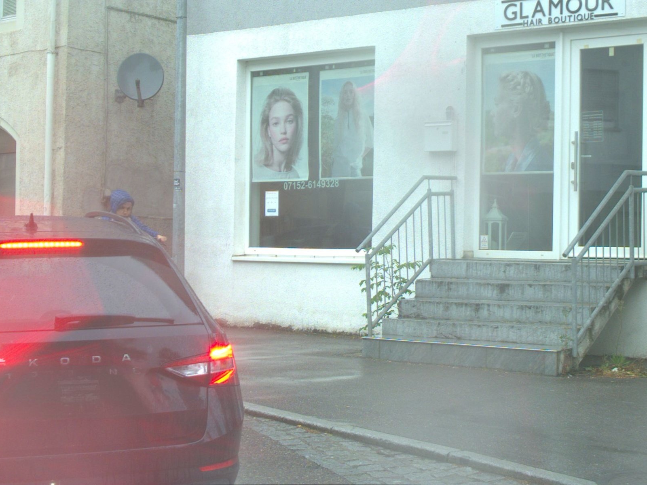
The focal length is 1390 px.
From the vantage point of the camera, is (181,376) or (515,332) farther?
(515,332)

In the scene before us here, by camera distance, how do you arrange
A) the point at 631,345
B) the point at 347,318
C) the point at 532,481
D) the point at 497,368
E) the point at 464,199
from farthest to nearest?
1. the point at 347,318
2. the point at 464,199
3. the point at 631,345
4. the point at 497,368
5. the point at 532,481

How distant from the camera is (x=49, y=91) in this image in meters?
19.5

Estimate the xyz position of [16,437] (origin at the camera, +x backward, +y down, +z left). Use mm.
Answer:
(-5321, 749, 1183)

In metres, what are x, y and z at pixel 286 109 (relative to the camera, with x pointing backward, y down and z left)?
(-16.67, -1.59, 0.45)

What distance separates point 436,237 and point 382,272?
2.74 ft

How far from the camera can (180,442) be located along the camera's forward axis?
18.0 feet

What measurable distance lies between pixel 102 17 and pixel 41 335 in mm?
14653

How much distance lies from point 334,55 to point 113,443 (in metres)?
11.2

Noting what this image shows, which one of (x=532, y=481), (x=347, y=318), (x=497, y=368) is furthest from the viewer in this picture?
(x=347, y=318)

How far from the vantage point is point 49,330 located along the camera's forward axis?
5.39 metres

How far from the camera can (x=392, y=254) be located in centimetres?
1417

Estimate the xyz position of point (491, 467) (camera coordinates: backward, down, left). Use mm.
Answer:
(-7957, 1277, -965)

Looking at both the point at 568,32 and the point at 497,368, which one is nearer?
the point at 497,368

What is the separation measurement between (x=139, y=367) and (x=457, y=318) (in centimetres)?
821

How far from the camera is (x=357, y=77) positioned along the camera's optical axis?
16.0m

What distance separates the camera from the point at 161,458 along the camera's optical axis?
5484 millimetres

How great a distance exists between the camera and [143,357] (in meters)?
5.46

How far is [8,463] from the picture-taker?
17.6 ft

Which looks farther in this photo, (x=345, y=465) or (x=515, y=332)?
(x=515, y=332)

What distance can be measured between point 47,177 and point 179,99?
2553 mm

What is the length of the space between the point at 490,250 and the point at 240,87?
13.1ft

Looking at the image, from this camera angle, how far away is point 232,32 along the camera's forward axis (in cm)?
1702
